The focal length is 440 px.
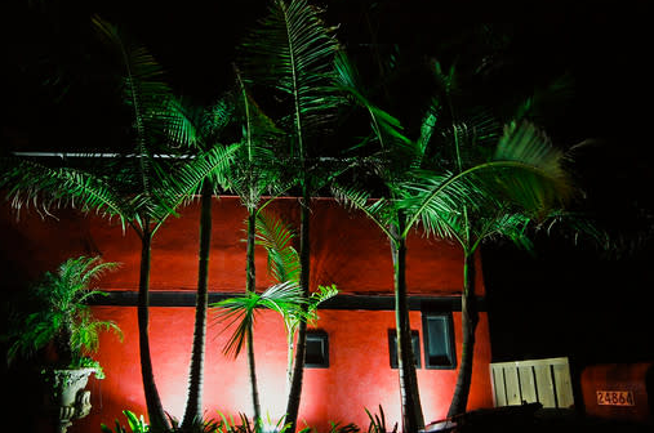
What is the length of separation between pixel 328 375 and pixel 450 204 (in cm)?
254

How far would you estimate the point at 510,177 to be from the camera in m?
3.56

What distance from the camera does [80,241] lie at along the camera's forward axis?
5385 millimetres

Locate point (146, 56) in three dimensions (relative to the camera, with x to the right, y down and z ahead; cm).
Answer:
(-168, -148, 411)

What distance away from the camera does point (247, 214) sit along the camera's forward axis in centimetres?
587

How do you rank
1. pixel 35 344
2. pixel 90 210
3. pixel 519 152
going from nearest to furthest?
pixel 519 152 < pixel 35 344 < pixel 90 210

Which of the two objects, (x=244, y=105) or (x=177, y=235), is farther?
(x=177, y=235)

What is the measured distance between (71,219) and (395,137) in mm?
4137

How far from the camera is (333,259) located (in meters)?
5.90

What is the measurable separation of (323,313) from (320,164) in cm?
198

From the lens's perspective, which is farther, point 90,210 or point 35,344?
point 90,210

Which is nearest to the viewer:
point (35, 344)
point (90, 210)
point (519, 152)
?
point (519, 152)

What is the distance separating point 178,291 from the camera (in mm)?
5403

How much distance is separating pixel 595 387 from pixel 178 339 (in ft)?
14.4

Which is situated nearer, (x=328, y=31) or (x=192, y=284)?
(x=328, y=31)

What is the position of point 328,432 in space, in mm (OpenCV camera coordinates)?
(12, 2448, 4847)

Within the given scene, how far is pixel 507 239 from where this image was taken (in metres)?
6.47

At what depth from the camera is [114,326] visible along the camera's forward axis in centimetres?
494

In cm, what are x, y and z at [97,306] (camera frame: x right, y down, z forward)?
(-286, 110, 515)

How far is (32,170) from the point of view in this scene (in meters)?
4.02

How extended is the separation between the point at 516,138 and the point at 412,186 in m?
1.20

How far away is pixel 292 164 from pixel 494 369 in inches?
141

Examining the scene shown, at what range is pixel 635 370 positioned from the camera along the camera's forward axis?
3.73m
